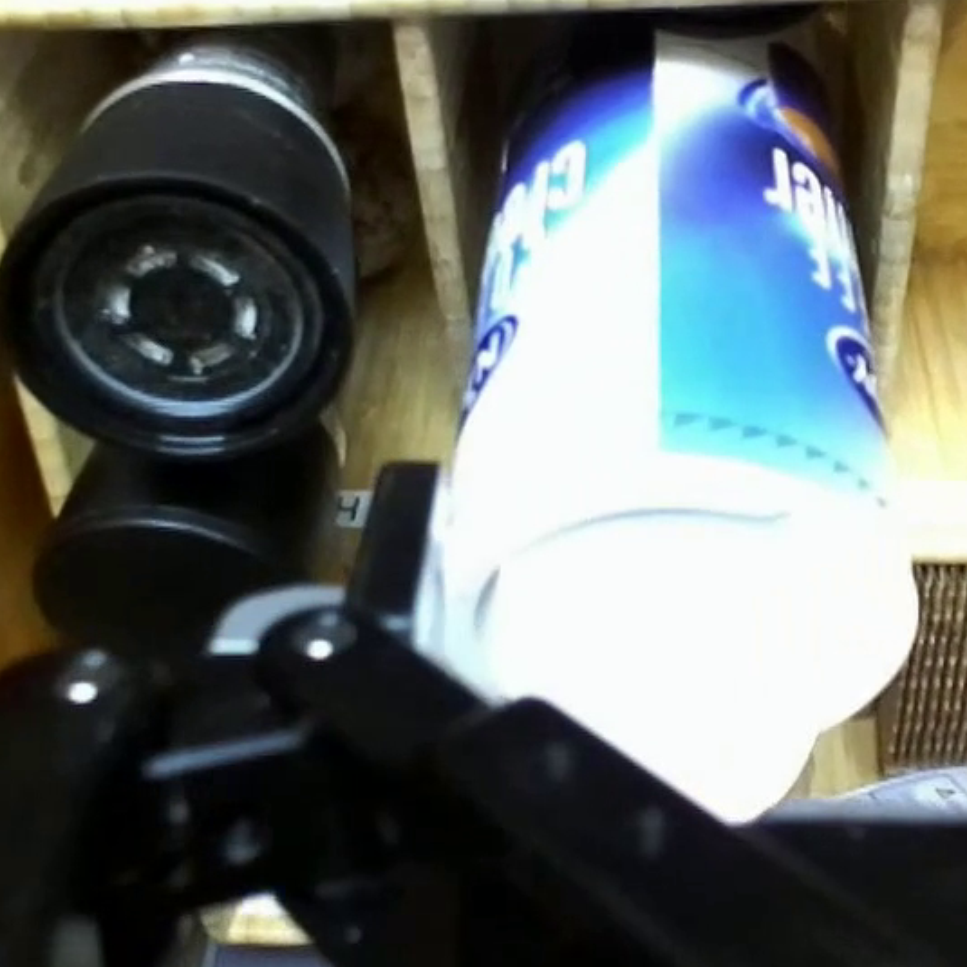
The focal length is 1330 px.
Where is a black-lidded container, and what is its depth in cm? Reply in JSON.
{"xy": [178, 277], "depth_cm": 22.4}
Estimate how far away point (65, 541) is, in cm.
26.0
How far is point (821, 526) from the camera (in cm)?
19.4
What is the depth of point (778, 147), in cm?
26.1
